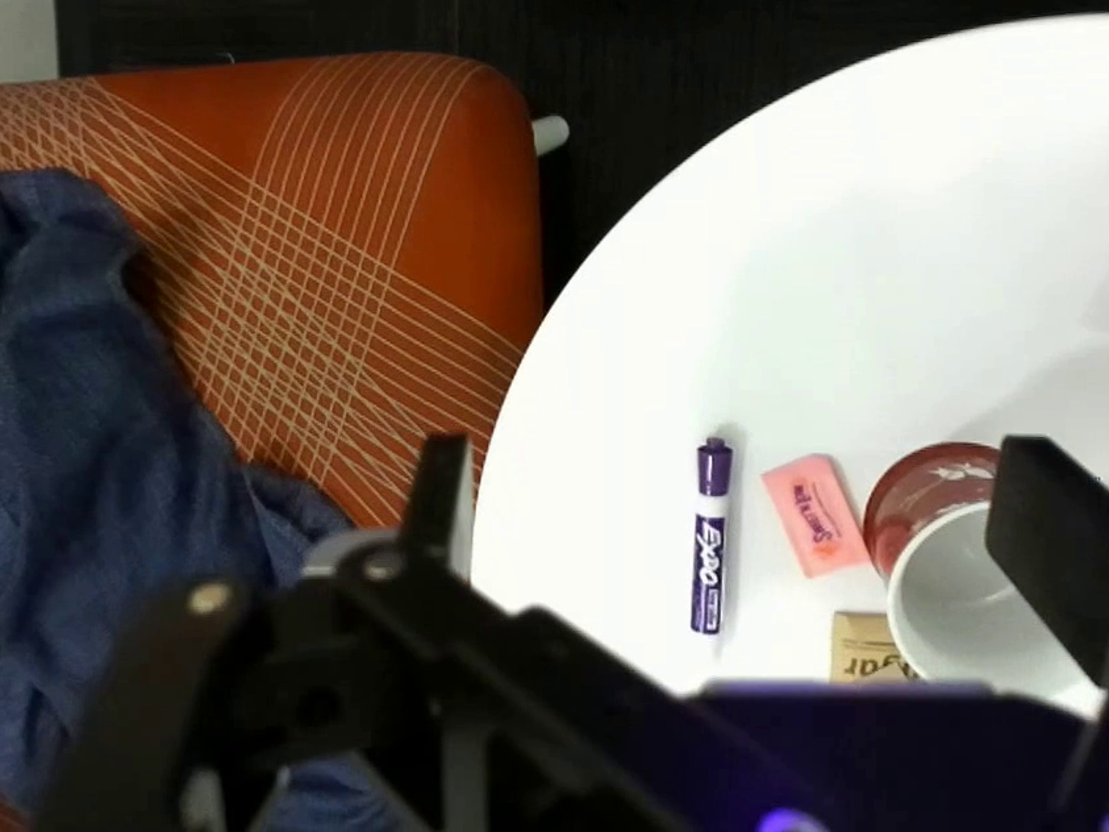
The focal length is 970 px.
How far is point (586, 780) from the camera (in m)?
0.079
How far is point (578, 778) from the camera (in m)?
0.079
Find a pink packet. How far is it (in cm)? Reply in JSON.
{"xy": [813, 515], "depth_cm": 50.1}
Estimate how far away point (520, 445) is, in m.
0.511
